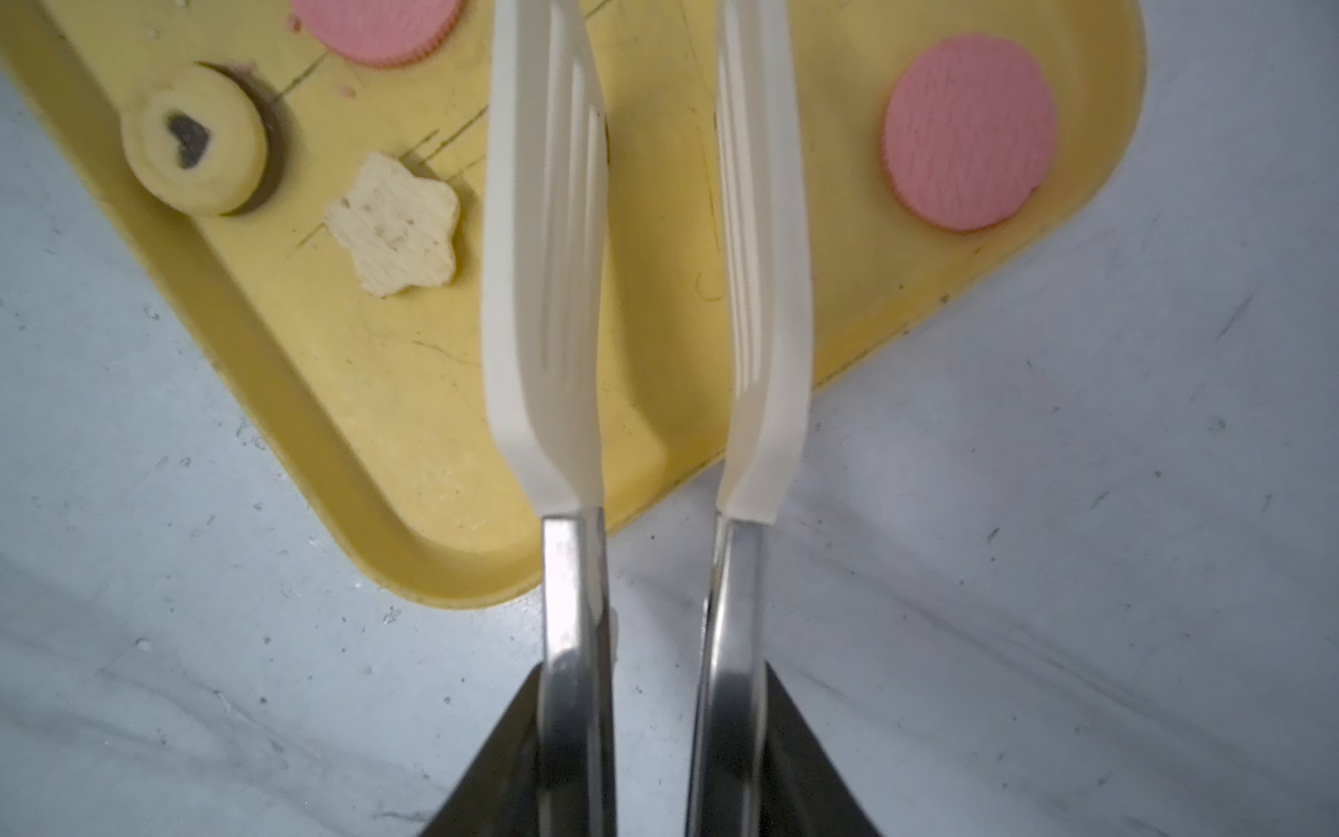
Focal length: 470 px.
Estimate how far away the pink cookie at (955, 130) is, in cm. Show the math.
True span ≈ 4.3 cm
Endpoints: (885, 117), (1054, 149)
Span in the image = √((1054 − 885)² + (149 − 117)²) = 172 px
Depth = focal length × true span ÷ span in the image = 470 × 4.3 ÷ 172 = 11.8 cm
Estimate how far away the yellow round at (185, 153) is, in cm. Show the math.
True span ≈ 3.1 cm
Endpoints: (148, 190), (246, 93)
Span in the image = √((246 − 148)² + (190 − 93)²) = 138 px
Depth = focal length × true span ÷ span in the image = 470 × 3.1 ÷ 138 = 10.6 cm
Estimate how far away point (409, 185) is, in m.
0.111
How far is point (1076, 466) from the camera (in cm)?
13.2
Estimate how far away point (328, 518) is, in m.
0.113
